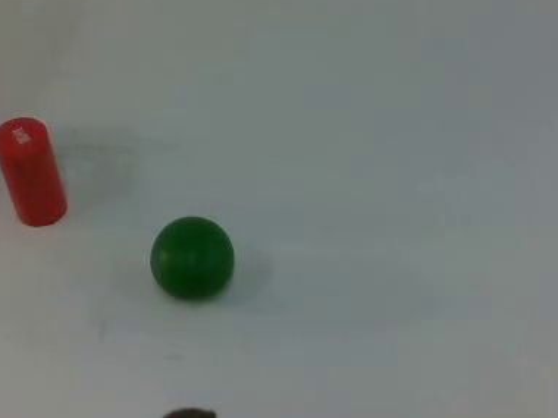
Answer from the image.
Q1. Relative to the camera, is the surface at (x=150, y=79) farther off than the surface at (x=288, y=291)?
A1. Yes

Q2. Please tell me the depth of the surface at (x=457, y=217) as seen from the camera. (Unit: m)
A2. Roughly 0.512 meters

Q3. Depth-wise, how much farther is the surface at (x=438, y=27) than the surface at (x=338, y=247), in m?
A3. Roughly 0.134 meters

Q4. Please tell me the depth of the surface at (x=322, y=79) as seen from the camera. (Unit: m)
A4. Roughly 0.591 meters

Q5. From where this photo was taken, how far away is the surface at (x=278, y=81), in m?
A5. Roughly 0.589 meters

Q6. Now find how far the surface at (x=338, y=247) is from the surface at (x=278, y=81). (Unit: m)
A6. Roughly 0.144 meters

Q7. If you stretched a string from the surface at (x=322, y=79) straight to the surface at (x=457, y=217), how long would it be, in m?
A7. Roughly 0.140 meters

